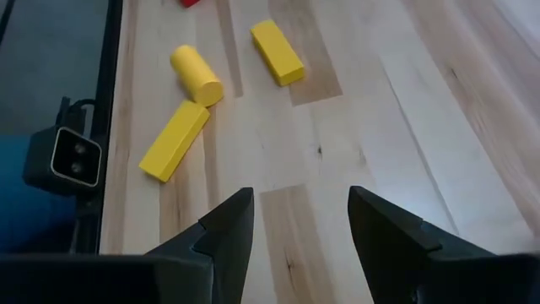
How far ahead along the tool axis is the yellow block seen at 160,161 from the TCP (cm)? 11.9 centimeters
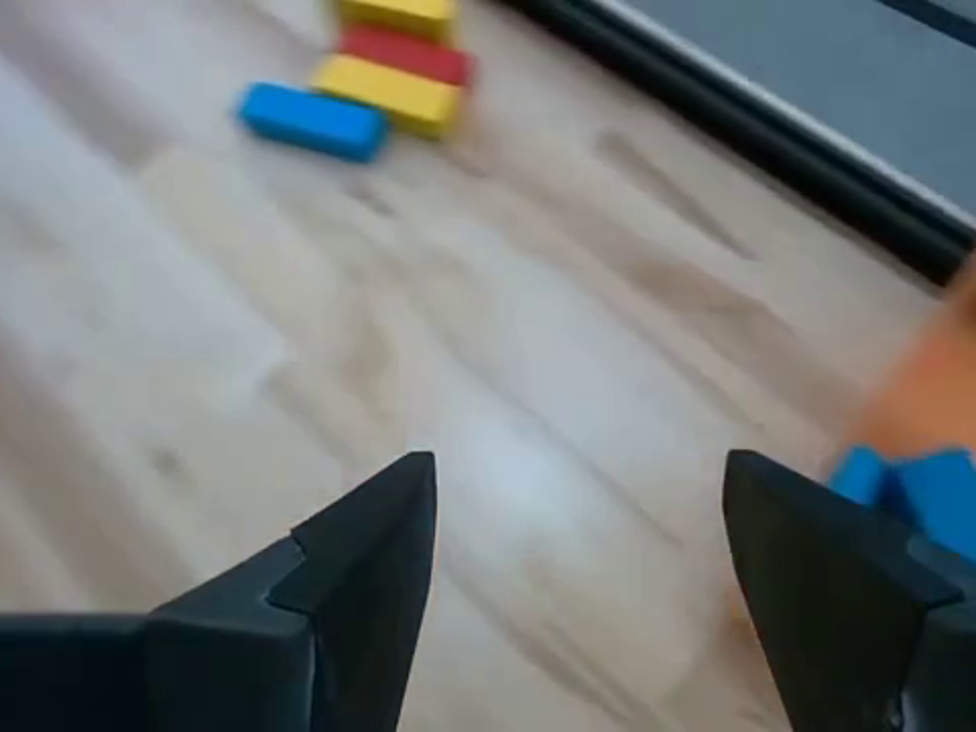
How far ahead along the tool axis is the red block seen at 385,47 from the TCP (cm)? 30.3 centimeters
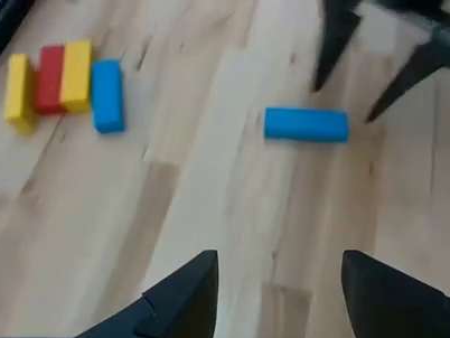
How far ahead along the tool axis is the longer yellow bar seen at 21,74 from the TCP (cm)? 25.8 centimeters
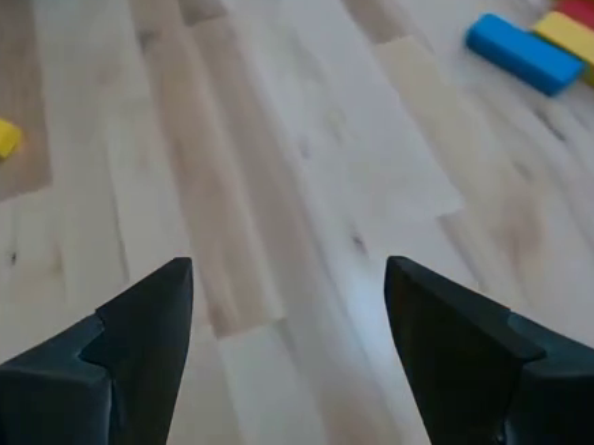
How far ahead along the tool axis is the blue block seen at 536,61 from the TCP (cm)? 22.3 centimeters
